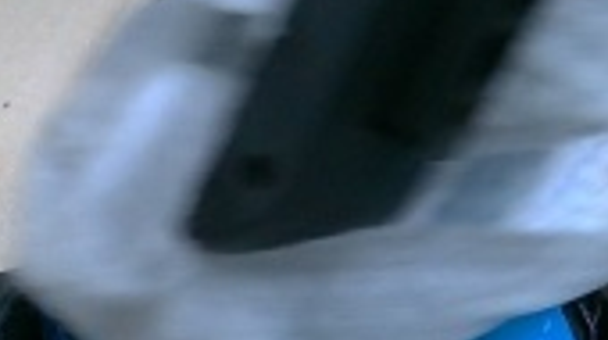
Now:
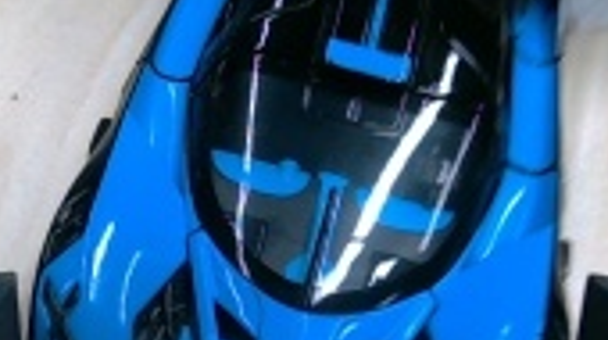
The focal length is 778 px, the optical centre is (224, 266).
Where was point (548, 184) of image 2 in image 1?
moved
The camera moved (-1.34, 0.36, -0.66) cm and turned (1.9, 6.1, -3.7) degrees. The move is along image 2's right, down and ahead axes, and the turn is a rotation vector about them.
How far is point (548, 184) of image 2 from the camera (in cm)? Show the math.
Match in image 1: it moved, so can't triangulate
Depth by eye ≈ 9.4 cm
